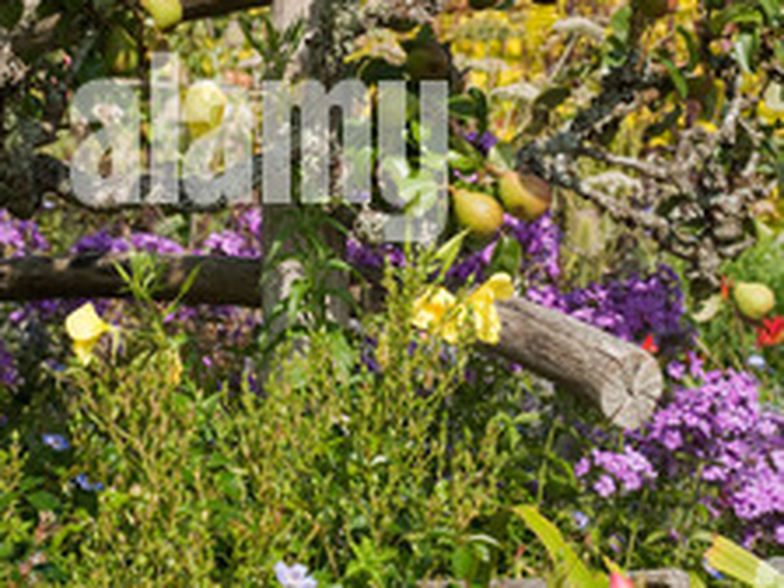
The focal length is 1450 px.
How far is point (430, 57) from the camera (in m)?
3.324
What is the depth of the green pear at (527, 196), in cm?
321.9
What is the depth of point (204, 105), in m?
3.502
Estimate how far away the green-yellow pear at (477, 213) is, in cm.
312.5
